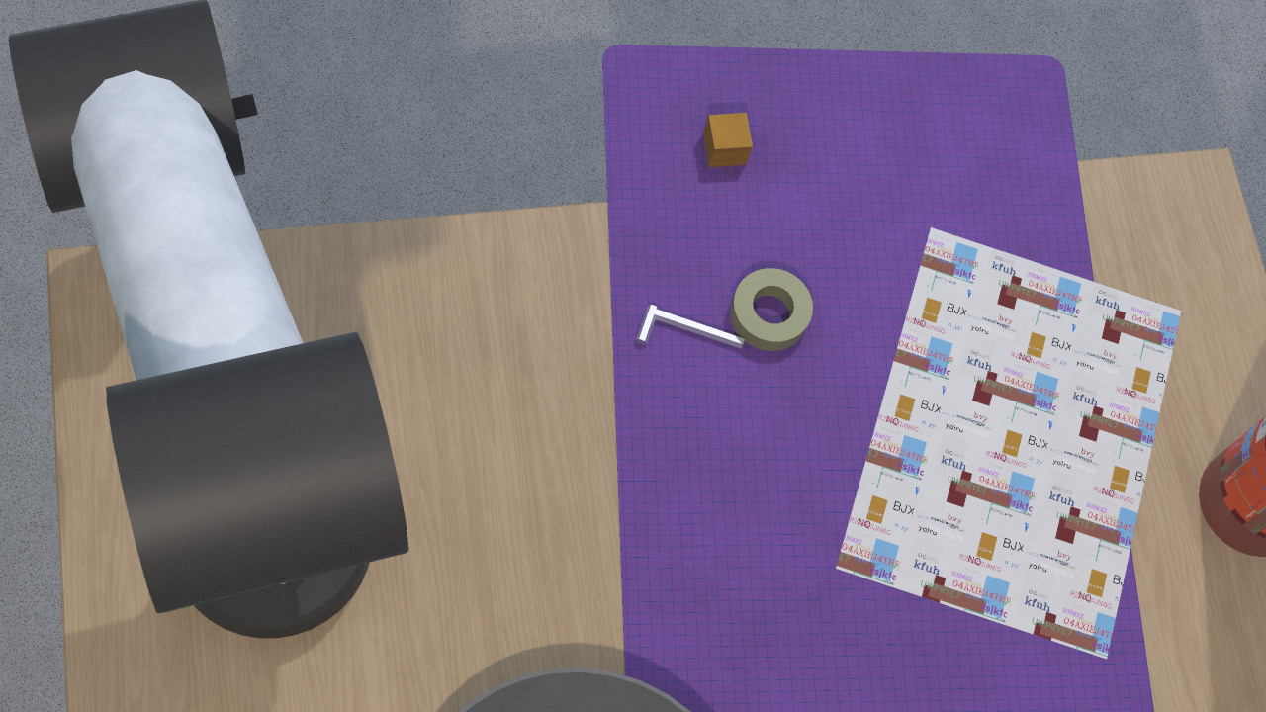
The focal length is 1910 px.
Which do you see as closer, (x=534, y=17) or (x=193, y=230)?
(x=193, y=230)

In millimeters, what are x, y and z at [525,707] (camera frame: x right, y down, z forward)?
(-74, 244, 1321)

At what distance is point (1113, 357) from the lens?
1496mm

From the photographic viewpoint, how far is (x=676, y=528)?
4.604 ft

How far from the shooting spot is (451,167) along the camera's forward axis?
2203 millimetres

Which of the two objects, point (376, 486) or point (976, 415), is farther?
point (976, 415)

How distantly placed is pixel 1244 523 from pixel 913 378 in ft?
0.873

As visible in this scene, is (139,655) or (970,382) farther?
(970,382)

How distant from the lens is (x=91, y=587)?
4.395 ft

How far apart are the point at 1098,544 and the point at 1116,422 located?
10.1cm

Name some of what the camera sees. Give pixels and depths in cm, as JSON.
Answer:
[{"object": "block", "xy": [727, 139], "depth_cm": 149.5}]

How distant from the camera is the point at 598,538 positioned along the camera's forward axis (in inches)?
54.91

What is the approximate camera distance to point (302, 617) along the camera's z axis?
51.75 inches

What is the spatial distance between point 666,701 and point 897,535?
0.757ft

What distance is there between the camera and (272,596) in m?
1.316

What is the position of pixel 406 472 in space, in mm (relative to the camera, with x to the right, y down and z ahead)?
(-166, 85, 1397)

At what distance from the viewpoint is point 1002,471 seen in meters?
1.449

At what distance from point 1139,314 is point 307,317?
652mm
